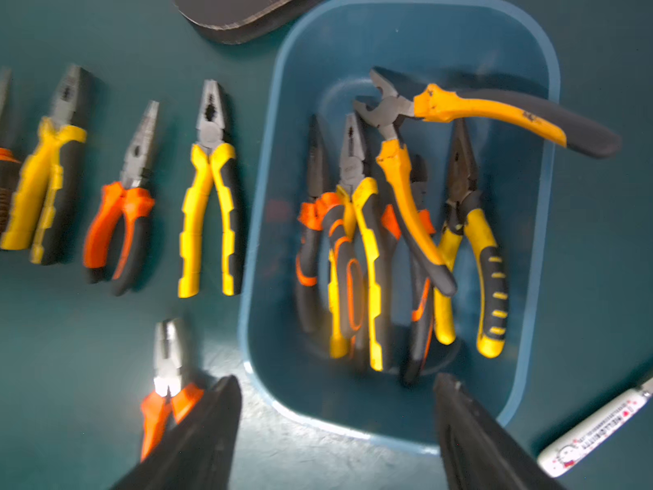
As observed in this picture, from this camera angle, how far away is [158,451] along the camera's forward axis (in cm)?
6.4

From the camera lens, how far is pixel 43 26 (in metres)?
0.29

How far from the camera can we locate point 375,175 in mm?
208

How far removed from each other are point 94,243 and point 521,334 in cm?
33.7

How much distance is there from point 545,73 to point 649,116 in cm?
12.1

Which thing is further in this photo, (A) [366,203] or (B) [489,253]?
(A) [366,203]

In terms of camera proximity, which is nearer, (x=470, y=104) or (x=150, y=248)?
(x=470, y=104)

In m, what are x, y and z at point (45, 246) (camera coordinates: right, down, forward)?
(-0.260, 0.001, 0.256)

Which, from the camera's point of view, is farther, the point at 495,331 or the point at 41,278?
the point at 41,278

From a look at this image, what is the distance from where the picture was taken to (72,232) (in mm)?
275

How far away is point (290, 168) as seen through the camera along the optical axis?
19.8 centimetres

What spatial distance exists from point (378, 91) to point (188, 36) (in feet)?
0.64

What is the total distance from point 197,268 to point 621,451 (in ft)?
1.14

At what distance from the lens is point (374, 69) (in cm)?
20.5

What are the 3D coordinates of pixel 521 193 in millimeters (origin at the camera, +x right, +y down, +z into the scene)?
(123, -30, 172)

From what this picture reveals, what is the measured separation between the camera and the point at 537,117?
0.13 meters

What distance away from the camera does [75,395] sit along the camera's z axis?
0.27 m
